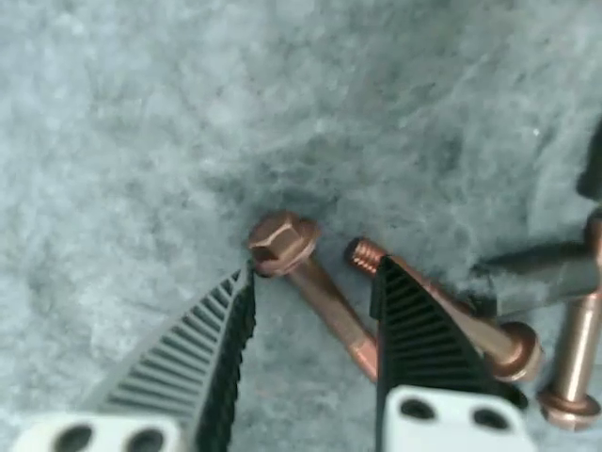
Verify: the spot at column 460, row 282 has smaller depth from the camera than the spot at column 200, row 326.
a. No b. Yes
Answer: a.
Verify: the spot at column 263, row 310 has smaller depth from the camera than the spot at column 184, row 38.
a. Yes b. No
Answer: b.
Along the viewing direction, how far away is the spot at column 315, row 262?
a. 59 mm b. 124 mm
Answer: b.
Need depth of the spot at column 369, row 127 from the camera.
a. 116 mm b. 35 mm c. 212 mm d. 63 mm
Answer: a.
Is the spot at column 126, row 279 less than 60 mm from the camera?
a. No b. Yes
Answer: a.
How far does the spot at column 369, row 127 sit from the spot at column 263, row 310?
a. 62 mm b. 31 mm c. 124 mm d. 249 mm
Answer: a.
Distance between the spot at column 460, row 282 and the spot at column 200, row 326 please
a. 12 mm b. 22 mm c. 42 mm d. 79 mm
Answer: d.
